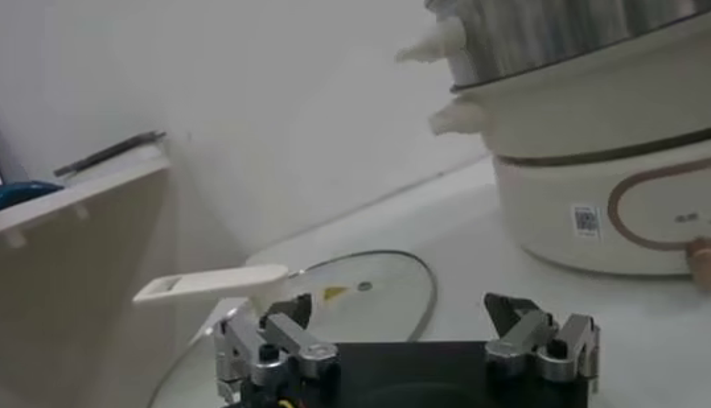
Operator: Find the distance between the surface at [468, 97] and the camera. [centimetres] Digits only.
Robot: 31.4
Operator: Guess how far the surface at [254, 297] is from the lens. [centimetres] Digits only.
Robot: 39.9
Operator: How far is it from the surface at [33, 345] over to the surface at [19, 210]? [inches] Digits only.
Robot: 21.8
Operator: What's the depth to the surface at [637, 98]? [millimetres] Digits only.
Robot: 224
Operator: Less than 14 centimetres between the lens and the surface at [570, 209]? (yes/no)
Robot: no
